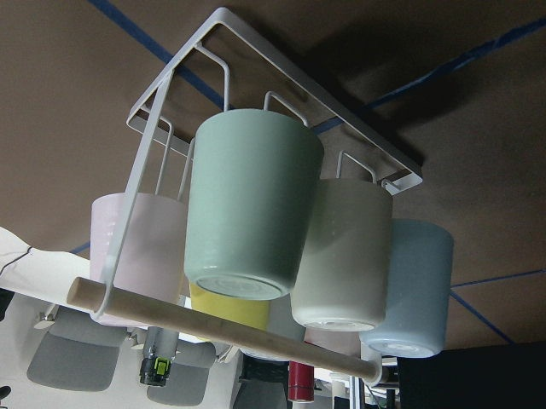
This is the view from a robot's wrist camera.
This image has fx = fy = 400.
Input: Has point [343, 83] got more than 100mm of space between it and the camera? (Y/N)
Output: Y
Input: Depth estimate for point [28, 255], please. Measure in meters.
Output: 0.891m
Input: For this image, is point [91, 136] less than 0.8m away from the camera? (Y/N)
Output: Y
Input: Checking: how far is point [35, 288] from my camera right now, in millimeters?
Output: 1094mm
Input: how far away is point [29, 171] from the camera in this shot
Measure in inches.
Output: 16.1in
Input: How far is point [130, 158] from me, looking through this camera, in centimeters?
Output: 38.0cm
